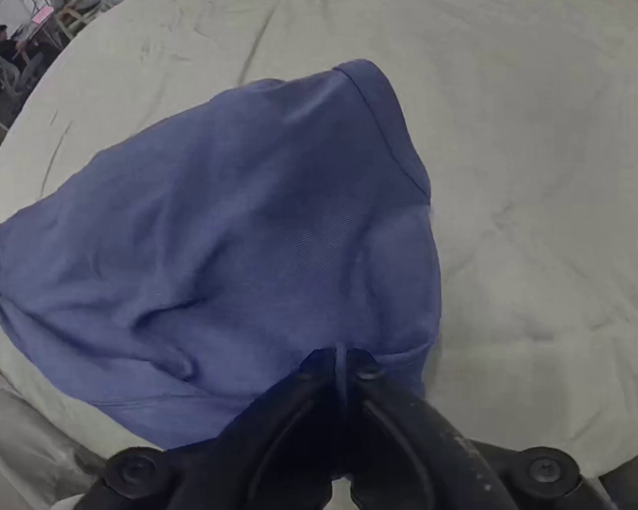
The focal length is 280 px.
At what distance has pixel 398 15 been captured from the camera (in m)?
0.18

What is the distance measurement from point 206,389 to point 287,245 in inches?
4.44

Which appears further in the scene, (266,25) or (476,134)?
(266,25)

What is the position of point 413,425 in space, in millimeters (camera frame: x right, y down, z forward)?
(32, 63, 88)

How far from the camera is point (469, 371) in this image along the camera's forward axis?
103 millimetres

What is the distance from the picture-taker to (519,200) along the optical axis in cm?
11.6

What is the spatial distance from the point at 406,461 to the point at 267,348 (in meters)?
0.10

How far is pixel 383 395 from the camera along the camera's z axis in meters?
0.10

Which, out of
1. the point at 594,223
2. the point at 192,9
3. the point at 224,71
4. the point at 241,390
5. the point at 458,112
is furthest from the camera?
the point at 192,9

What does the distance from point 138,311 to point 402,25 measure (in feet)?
0.99

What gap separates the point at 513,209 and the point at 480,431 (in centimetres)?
10.5

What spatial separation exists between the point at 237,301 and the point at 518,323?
0.15m

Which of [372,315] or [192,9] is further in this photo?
[192,9]

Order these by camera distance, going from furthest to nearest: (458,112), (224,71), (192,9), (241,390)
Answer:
1. (192,9)
2. (224,71)
3. (241,390)
4. (458,112)

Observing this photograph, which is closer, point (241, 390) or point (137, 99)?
point (241, 390)

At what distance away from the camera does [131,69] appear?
253 mm

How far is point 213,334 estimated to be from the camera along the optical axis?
17.2 cm

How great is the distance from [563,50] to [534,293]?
0.22m

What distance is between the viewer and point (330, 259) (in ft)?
0.54

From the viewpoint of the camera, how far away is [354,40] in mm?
175

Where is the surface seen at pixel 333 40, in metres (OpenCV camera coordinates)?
(0.008, -0.168, 0.180)

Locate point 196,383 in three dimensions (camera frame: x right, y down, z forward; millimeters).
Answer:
(-84, 88, 172)

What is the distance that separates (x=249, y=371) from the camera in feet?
0.54
